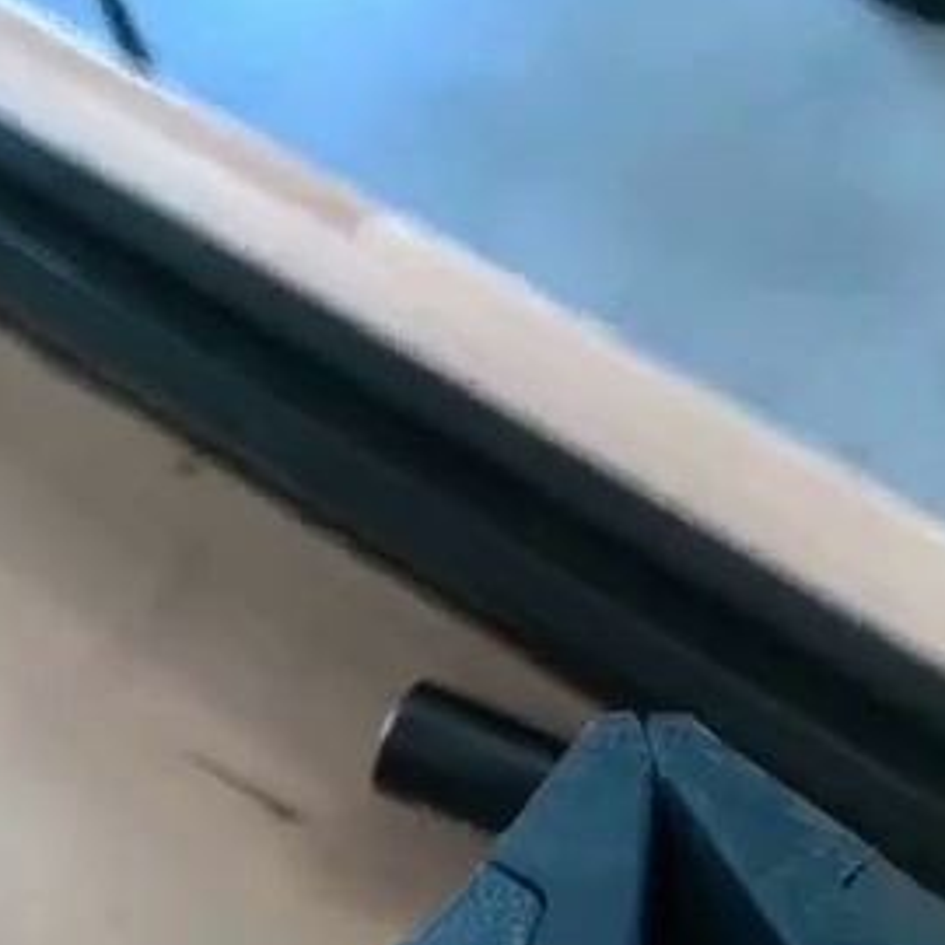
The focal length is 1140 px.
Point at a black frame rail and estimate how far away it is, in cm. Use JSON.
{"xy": [621, 596], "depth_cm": 12.4}
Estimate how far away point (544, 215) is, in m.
1.172
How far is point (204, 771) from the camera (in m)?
0.133
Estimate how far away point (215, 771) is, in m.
0.133
